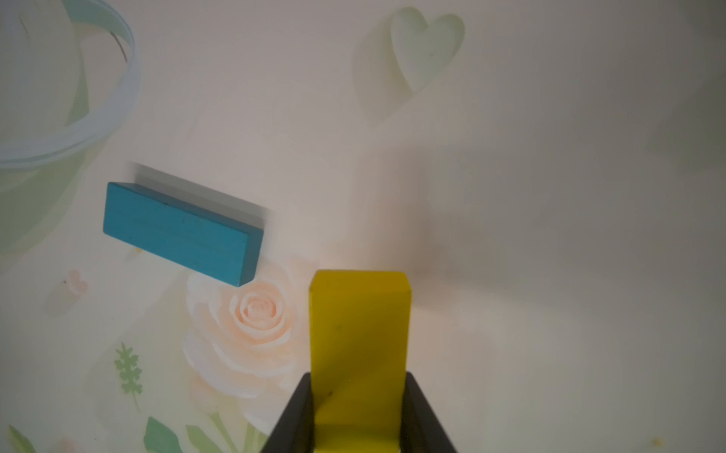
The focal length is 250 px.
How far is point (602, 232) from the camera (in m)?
0.119
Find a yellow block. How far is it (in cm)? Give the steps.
Position in the image: (359, 302)
Edges: (311, 361), (405, 361)
Size in the image = 405 - 311 = 94 px
True size ~ 2.8 cm
Distance = focal length * true size / size in the image = 250 * 2.8 / 94 = 7.4 cm
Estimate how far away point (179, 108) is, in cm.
15.0
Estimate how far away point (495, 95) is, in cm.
12.0
